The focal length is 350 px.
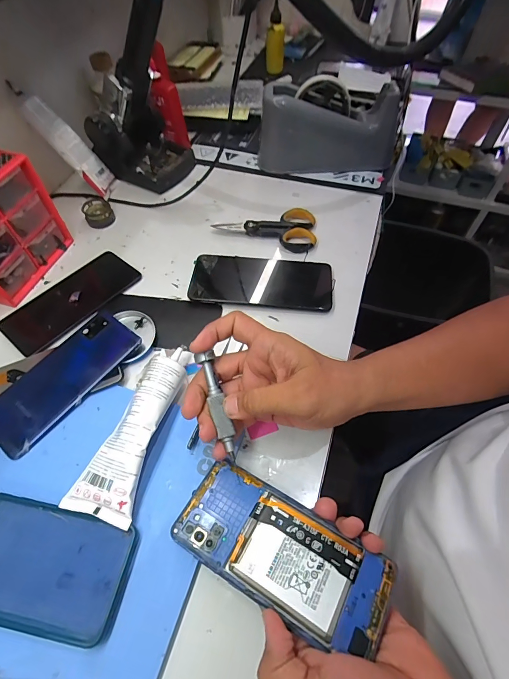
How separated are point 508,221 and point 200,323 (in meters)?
1.527

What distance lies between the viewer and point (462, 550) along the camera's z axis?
0.273m

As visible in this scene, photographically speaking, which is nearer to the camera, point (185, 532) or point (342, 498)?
point (185, 532)

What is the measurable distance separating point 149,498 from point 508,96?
5.151 ft

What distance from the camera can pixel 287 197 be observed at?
52.4cm

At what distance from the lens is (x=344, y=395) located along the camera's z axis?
26.6 cm

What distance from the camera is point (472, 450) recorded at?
1.079ft

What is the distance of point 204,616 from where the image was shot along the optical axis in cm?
25.4

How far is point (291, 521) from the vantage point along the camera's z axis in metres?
0.268

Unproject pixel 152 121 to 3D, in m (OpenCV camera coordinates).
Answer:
(-0.158, -0.337, 0.540)

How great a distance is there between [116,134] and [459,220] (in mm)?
1346

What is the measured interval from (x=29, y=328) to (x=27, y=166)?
7.34 inches

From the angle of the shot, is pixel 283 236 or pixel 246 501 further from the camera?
pixel 283 236

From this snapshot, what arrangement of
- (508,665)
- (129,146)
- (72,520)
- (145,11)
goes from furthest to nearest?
1. (129,146)
2. (145,11)
3. (72,520)
4. (508,665)

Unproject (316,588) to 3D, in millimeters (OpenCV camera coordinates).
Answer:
(43, 173, 242)

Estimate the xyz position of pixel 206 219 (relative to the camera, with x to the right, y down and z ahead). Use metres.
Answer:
(-0.069, -0.173, 0.503)

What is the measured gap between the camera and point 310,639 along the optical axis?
0.226 metres

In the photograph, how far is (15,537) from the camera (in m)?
0.277

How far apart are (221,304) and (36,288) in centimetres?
23.4

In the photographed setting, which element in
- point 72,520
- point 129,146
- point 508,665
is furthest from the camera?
point 129,146

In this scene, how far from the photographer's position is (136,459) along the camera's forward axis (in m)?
0.280

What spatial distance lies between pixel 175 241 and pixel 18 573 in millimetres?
382
